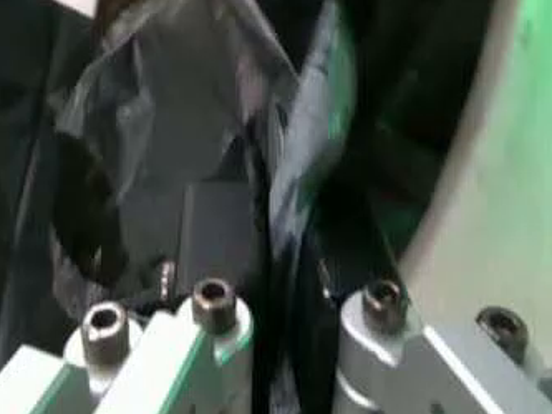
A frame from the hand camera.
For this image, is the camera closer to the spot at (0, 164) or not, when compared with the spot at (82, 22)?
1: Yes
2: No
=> 1: Yes
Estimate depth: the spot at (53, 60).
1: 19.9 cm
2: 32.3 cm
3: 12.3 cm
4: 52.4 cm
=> 4: 52.4 cm
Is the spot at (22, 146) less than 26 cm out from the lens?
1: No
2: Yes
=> 1: No
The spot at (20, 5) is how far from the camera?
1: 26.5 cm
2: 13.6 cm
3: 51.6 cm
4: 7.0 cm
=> 3: 51.6 cm
